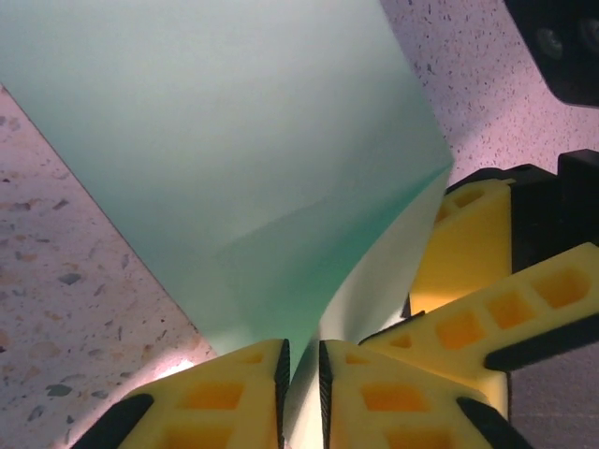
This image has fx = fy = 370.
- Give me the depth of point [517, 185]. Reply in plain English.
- Approximately 119 mm.
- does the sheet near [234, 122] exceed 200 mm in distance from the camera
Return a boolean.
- false
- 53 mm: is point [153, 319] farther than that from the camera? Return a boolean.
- true
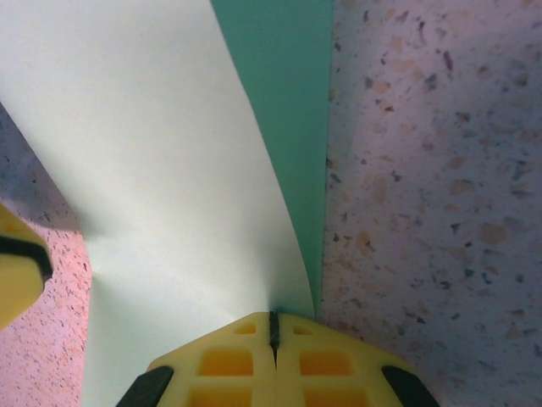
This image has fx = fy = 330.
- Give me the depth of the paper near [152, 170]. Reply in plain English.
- Approximately 100 mm.
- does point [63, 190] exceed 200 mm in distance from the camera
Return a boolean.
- false
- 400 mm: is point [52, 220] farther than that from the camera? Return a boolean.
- false
